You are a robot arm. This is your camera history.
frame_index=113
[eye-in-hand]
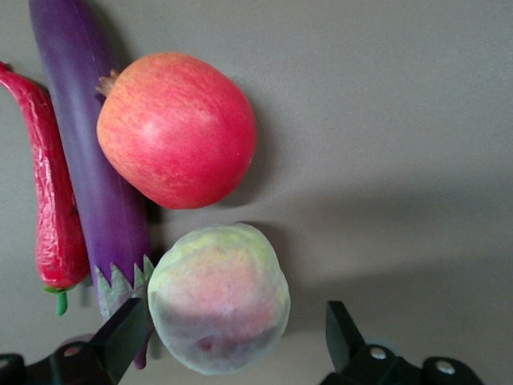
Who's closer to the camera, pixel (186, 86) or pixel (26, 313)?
Closer: pixel (186, 86)

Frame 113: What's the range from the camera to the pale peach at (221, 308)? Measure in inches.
5.6 in or so.

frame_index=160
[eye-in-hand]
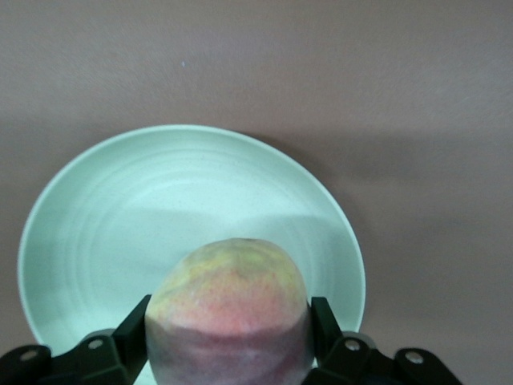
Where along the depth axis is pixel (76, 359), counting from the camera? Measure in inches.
About 4.0 in from the camera.

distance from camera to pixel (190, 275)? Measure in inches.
The depth is 4.9 in.

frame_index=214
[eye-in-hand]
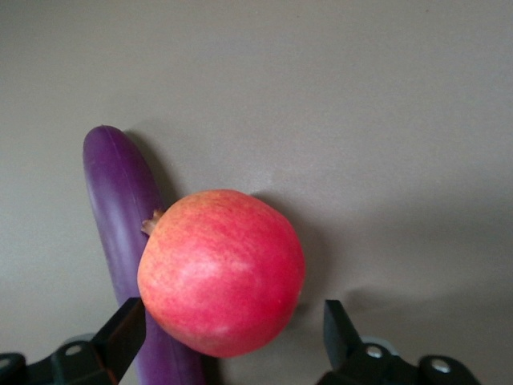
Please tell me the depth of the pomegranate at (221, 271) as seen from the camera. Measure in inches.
Roughly 4.7 in.

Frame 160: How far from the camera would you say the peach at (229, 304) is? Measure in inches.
It's roughly 4.5 in from the lens.

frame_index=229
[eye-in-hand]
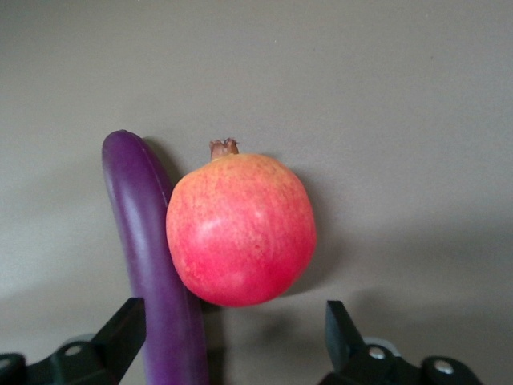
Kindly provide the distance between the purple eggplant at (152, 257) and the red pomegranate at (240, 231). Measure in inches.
Around 2.9 in.

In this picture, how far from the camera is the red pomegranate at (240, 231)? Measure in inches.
Estimated at 5.3 in.

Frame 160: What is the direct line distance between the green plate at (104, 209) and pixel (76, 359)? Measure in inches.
4.8 in

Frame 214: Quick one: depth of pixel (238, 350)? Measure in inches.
5.1 in or so.

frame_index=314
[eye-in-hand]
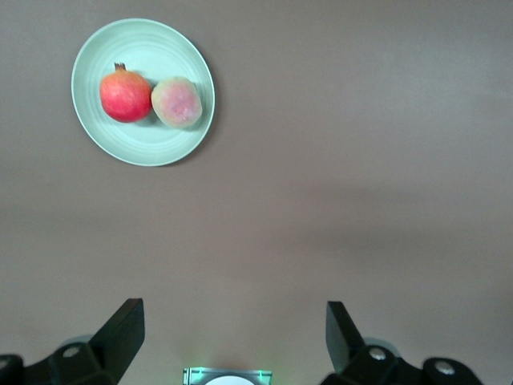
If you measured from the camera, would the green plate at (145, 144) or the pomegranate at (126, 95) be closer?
Should be the pomegranate.

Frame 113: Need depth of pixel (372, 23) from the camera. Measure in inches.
Approximately 7.1 in.

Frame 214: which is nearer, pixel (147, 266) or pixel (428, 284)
Should be pixel (147, 266).

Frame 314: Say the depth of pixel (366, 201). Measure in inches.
Around 23.0 in.

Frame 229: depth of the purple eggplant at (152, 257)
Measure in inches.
Close to 7.0 in.

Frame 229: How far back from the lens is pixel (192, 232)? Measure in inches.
Roughly 5.5 in.

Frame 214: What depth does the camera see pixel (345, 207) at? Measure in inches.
6.8 in from the camera.

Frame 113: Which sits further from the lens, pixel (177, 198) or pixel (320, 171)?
Pixel (320, 171) lies farther out.

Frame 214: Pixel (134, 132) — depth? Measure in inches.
Around 8.7 in.

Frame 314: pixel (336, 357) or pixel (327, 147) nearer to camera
Pixel (336, 357) sits closer.

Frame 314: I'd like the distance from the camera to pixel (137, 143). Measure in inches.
Pixel (137, 143) sits about 21.0 in away.

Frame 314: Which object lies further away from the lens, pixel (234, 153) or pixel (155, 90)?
Pixel (234, 153) lies farther out.

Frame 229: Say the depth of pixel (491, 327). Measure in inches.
Maybe 6.3 in.

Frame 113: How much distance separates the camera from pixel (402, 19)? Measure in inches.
Looks like 7.0 in.

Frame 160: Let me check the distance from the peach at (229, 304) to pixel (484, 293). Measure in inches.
It comes to 8.4 in.

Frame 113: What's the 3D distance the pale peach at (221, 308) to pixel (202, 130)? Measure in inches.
Estimated: 3.1 in.

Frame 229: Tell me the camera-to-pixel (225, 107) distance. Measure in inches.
Close to 8.5 in.

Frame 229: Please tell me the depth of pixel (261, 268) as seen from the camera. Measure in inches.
5.3 in from the camera.

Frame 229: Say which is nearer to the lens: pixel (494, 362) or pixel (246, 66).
Pixel (494, 362) is nearer.

